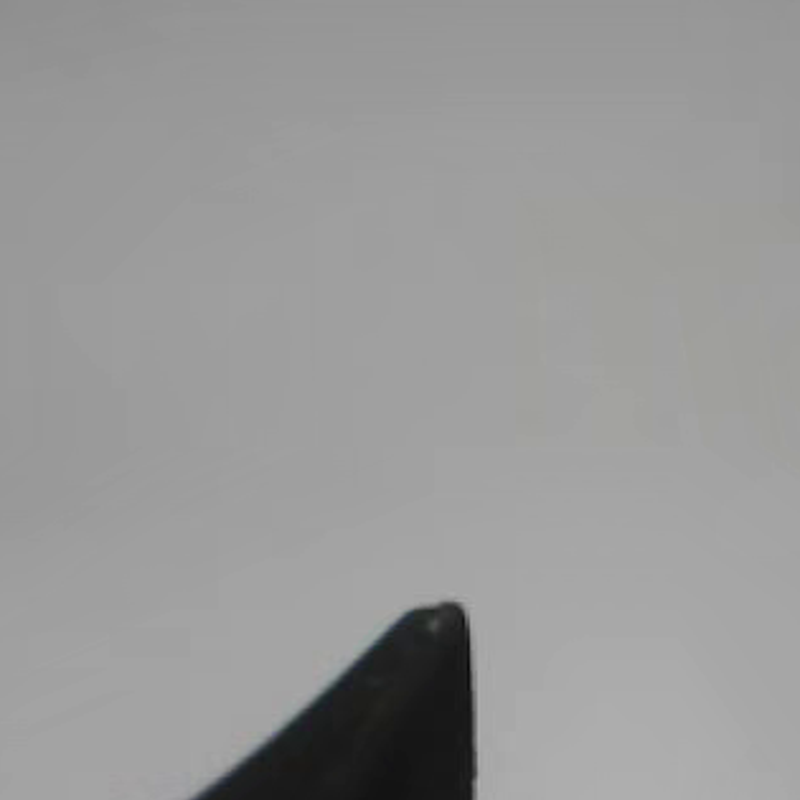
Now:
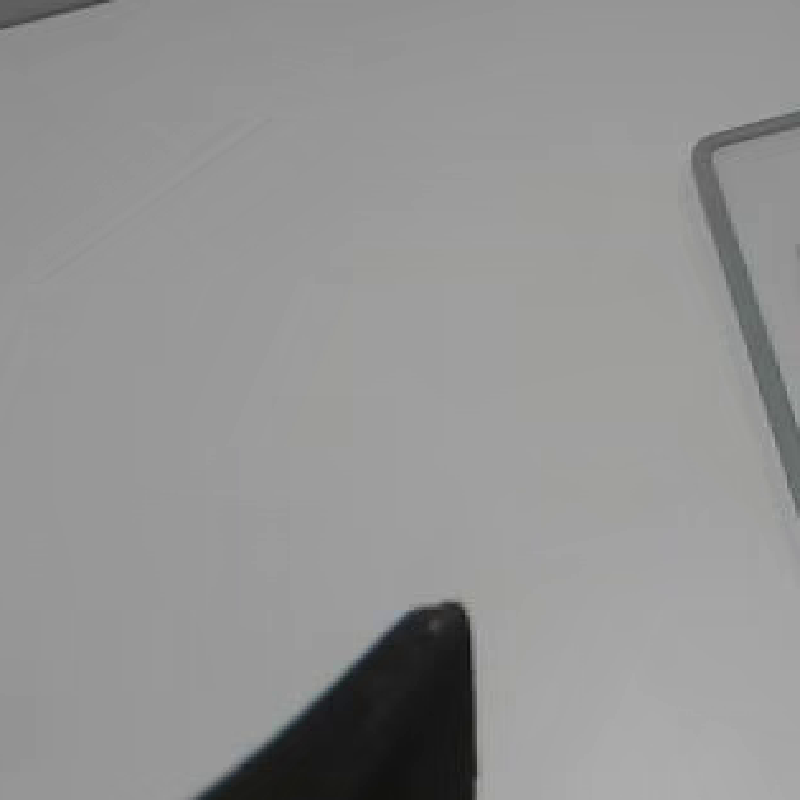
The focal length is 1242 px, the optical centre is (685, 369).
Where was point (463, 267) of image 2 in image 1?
[583, 182]
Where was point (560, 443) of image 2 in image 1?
[651, 349]
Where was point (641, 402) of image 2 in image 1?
[735, 327]
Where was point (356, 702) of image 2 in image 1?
on the gripper
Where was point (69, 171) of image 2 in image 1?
[226, 37]
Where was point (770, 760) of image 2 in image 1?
out of view
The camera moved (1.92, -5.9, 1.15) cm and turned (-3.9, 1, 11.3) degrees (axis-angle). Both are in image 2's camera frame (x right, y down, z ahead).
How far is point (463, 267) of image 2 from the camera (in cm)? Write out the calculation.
In image 1: (583, 182)
Lens distortion: small
Without the rotation = (583, 182) rotated by (3.9, -1, -11.3) degrees = (516, 121)
Disparity in y = 121 - 267 = -146 px
Pixels from centre = 121 - 369 = -248 px
Depth = (focal length * move down - pixels from centre * move ahead) / disparity = (1242 * (-5.9) - (-248) * 1.15) / (-146) = (-7327.8 - (-285.2)) / (-146) = -7042.6 / (-146) = 48.2 cm
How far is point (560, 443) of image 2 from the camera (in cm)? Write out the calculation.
In image 1: (651, 349)
Lens distortion: small
Without the rotation = (651, 349) rotated by (3.9, -1, -11.3) degrees = (618, 274)
Disparity in y = 274 - 443 = -169 px
Pixels from centre = 274 - 369 = -95 px
Depth = (focal length * move down - pixels from centre * move ahead) / disparity = (1242 * (-5.9) - (-95) * 1.15) / (-169) = (-7327.8 - (-109.25)) / (-169) = -7218.55 / (-169) = 42.7 cm
